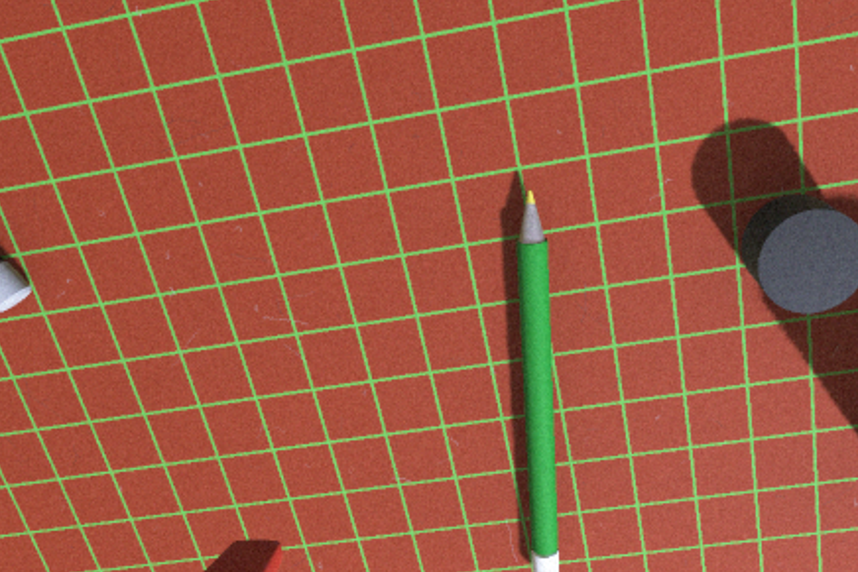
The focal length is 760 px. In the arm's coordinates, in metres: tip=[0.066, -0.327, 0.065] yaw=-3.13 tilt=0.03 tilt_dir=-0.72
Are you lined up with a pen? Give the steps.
Pen: at (538, 394)
Going straight down, the gripper lands at: (581, 320)
Gap right in the image ≈ -0.010 m
Gap up in the image ≈ -0.018 m
Image right, in the arm's axes = (cos(yaw), sin(yaw)) = (cos(-3.13), sin(-3.13)) = (-1.000, -0.012)
Image up, in the arm's axes = (-sin(yaw), cos(yaw)) = (0.012, -1.000)
Move = gap right × image right + gap up × image up = -0.010 × (-1.000, -0.012) + (-0.018) × (0.012, -1.000) = (0.010, 0.018) m
New position = tip + move = (0.066, -0.327) + (0.010, 0.018) = (0.076, -0.309) m
Distance to move = √(0.010² + 0.018²) = 0.021 m
Lined up (within 0.02 m)? 0.021 ≥ 0.02, so no
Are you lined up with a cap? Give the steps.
Cap: at (805, 252)
Going straight down, the gripper lands at: (581, 320)
Gap right in the image ≈ 0.050 m
Gap up in the image ≈ 0.024 m
Image right, in the arm's axes = (cos(yaw), sin(yaw)) = (cos(-3.13), sin(-3.13)) = (-1.000, -0.012)
Image up, in the arm's axes = (-sin(yaw), cos(yaw)) = (0.012, -1.000)
Move = gap right × image right + gap up × image up = 0.050 × (-1.000, -0.012) + 0.024 × (0.012, -1.000) = (-0.050, -0.025) m
New position = tip + move = (0.066, -0.327) + (-0.050, -0.025) = (0.016, -0.352) m
Distance to move = √((-0.050)² + (-0.025)²) = 0.056 m
Lined up (within 0.02 m)? 0.056 ≥ 0.02, so no
